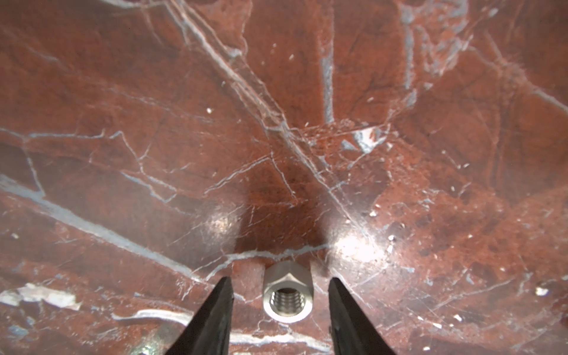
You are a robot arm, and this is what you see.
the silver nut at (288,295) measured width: 0.023 m
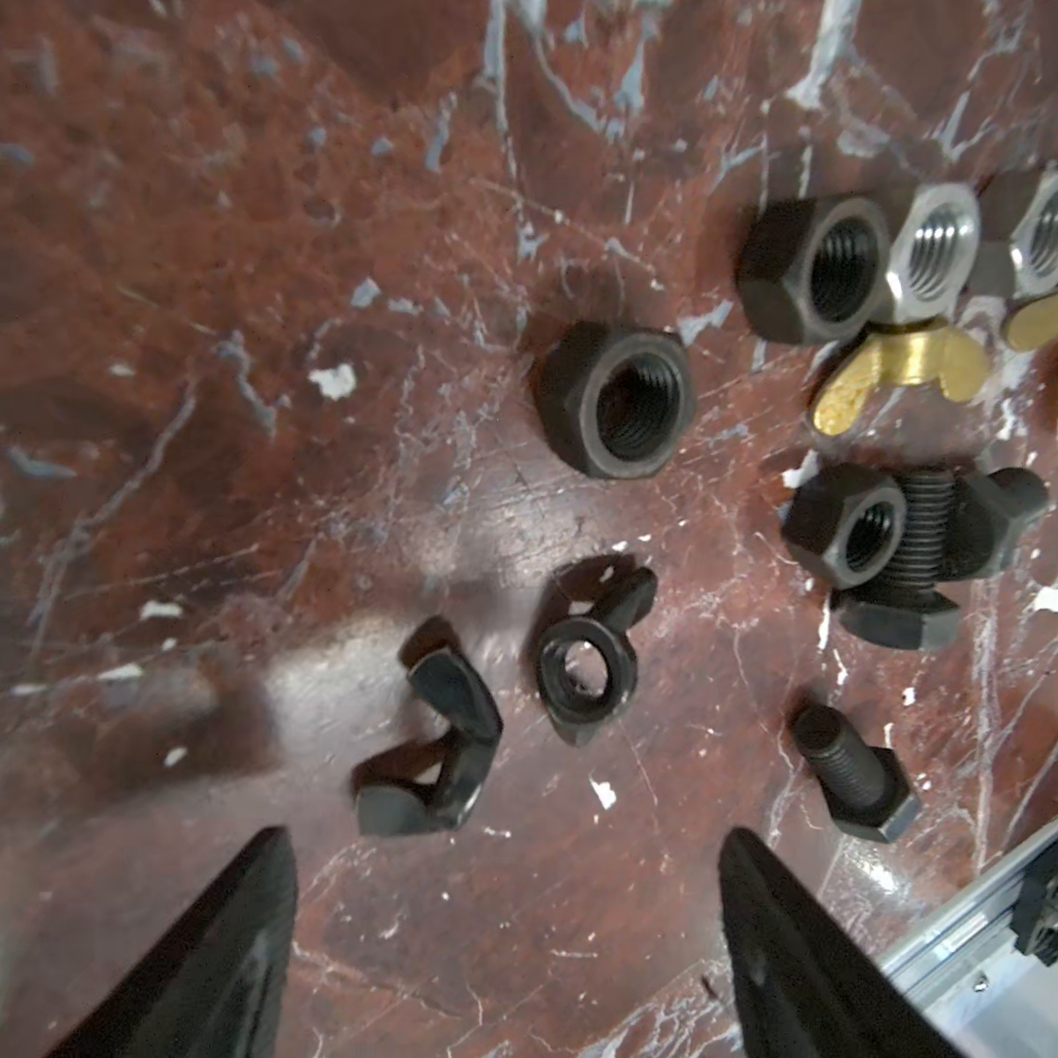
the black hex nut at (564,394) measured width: 0.028 m
